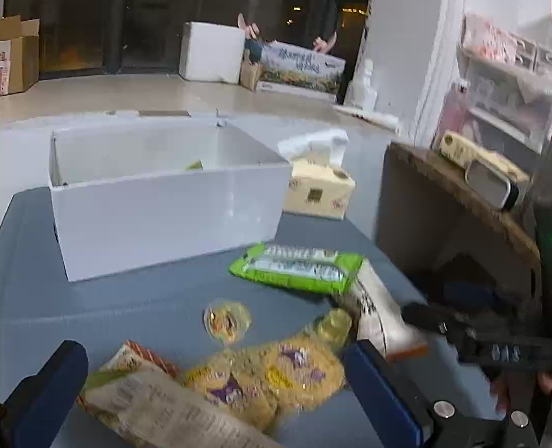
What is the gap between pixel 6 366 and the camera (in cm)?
18.2

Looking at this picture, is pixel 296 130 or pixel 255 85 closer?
pixel 296 130

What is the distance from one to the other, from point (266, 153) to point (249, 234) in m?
0.118

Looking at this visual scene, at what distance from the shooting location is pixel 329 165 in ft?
1.756

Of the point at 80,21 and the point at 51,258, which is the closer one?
the point at 51,258

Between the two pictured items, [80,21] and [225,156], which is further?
[80,21]

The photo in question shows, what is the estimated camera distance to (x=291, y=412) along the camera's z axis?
0.747ft

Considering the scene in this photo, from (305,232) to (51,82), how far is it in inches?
32.32

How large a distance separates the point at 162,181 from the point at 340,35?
104.8 cm

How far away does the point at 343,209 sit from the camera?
544 mm

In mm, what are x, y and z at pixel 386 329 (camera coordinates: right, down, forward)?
(111, 99, 281)

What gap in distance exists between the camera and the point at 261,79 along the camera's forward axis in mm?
838

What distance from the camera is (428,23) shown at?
25.93 inches

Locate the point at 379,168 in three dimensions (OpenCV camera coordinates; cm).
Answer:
(28.2, -15.1, 80.9)

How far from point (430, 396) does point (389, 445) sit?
0.930ft

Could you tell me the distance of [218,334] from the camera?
28.3 cm

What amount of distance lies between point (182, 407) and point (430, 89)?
2.957ft

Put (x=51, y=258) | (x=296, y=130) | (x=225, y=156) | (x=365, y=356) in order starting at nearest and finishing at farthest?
(x=365, y=356)
(x=51, y=258)
(x=225, y=156)
(x=296, y=130)

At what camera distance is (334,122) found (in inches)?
27.21

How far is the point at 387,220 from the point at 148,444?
93.8cm

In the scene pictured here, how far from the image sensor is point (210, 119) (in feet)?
1.713

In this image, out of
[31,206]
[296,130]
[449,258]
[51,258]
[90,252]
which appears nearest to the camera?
[90,252]

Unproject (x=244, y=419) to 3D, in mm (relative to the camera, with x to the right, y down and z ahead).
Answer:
(-18, 148, 204)
